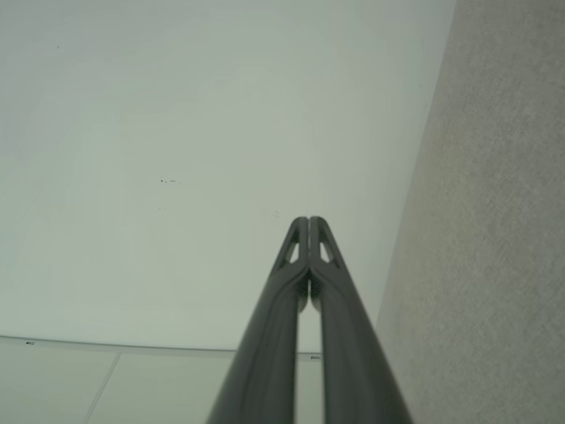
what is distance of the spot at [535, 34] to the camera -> 15.8 centimetres
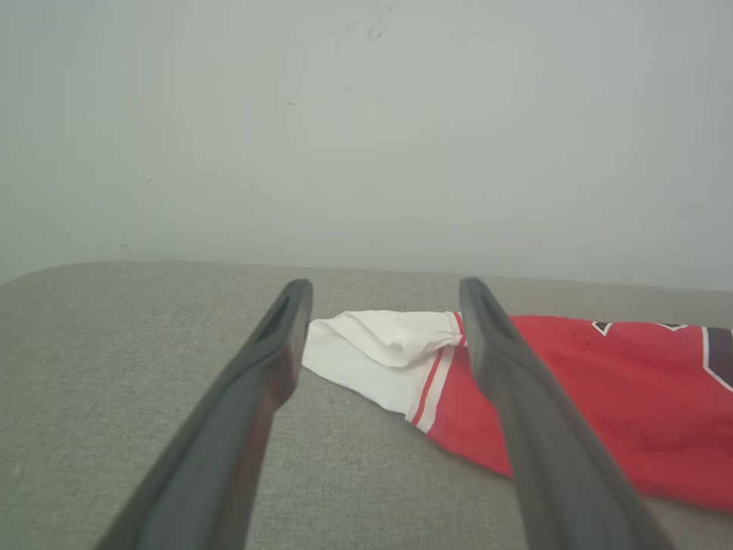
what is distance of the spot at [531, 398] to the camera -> 6.7 centimetres
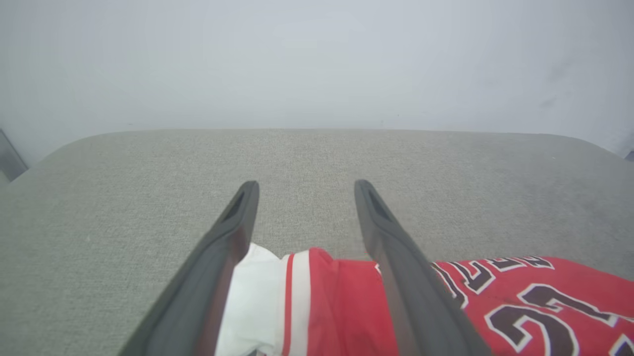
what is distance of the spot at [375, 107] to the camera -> 61.5 centimetres
